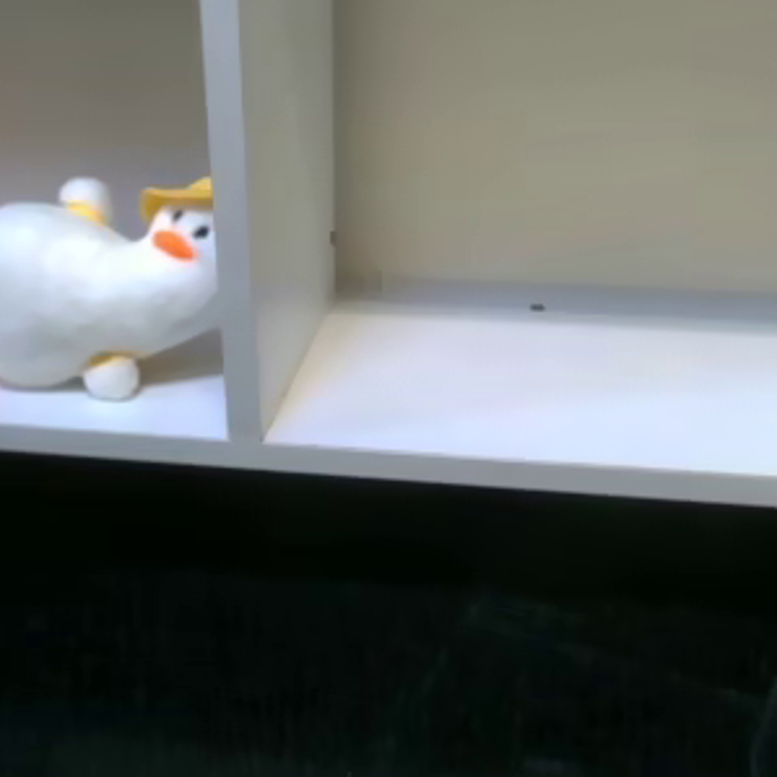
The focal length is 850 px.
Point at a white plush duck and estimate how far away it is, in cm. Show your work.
Position in the image: (79, 300)
Edges: (31, 203), (31, 385)
Size in the image = 385 - 203 = 182 px
True size: about 7.4 cm
Depth = focal length * true size / size in the image = 850 * 7.4 / 182 = 34.6 cm
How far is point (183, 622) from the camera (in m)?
0.367
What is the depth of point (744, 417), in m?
0.344
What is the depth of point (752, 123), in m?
0.431
